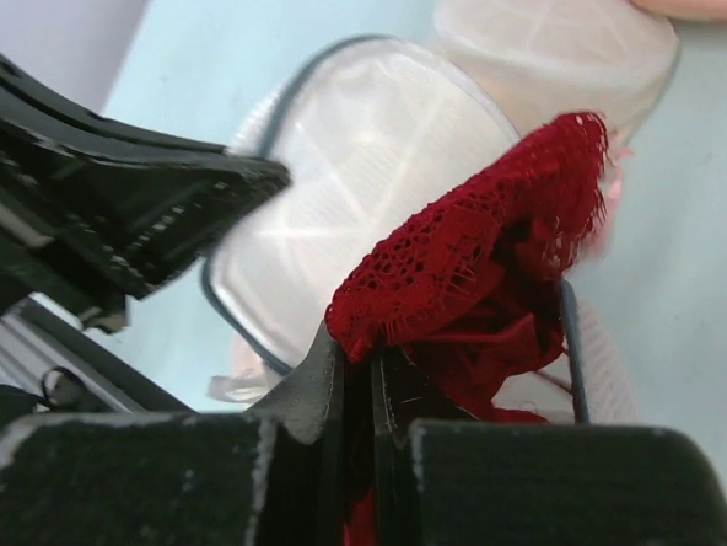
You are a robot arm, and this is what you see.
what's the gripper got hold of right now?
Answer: red lacy fabric
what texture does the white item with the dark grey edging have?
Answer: It has a fine mesh-like texture.
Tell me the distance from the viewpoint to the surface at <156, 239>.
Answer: approx. 8 in
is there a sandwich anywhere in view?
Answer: No, there's no sandwich in view.
